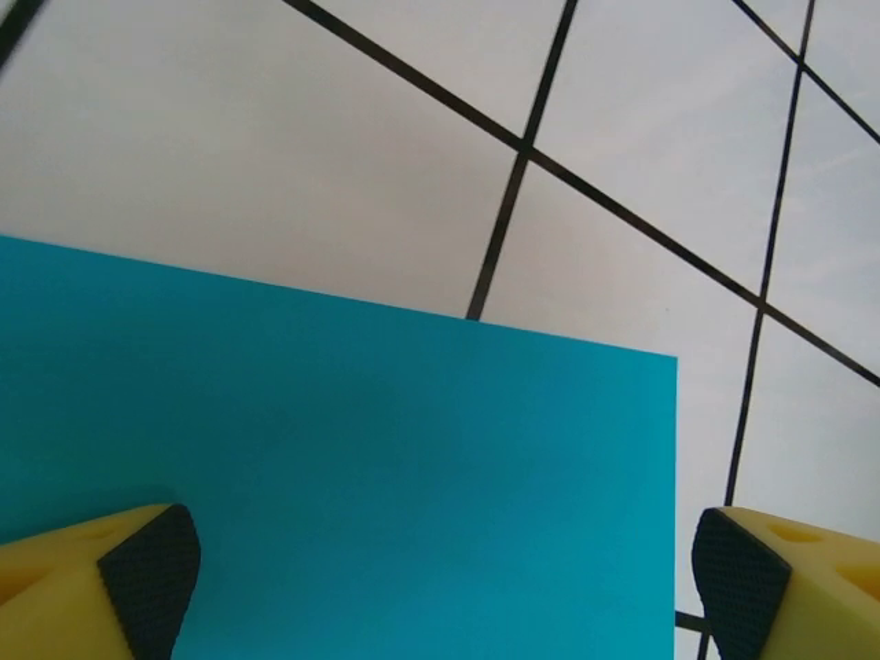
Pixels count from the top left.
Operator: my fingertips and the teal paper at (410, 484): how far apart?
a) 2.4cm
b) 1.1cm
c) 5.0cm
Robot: a
